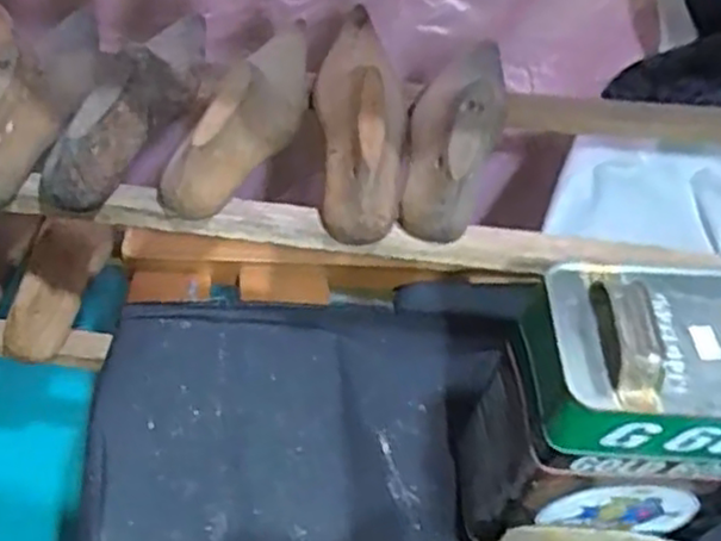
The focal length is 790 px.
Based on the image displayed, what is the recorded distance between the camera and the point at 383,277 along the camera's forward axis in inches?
32.62

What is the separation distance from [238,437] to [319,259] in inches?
8.46

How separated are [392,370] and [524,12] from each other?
54.6cm

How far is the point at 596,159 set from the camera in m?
0.929

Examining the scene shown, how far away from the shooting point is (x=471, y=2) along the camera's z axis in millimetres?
1046

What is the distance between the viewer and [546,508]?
0.584 m

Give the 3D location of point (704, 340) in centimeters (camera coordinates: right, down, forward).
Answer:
(19.8, 4.3, 52.1)

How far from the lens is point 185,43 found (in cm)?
71.6

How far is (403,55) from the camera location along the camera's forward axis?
109.9 centimetres

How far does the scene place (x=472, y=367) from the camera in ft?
2.525

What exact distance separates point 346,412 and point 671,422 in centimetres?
30.1

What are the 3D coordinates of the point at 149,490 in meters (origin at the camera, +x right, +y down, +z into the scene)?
(-0.175, 0.183, 0.626)

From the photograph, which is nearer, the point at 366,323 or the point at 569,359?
the point at 569,359

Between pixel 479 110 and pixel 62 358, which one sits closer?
pixel 479 110

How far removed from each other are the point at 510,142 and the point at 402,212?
0.584 meters

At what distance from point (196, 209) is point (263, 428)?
0.213 m

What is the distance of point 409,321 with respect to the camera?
788mm

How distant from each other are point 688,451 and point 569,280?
0.121 metres

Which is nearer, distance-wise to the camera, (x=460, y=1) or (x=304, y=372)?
(x=304, y=372)

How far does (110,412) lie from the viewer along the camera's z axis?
2.168 ft

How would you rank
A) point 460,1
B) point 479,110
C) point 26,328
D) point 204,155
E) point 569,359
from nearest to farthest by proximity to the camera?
point 569,359
point 204,155
point 479,110
point 26,328
point 460,1

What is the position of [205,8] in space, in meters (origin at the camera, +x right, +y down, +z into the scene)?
(-0.195, -0.323, 0.980)

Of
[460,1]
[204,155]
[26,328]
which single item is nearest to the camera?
[204,155]
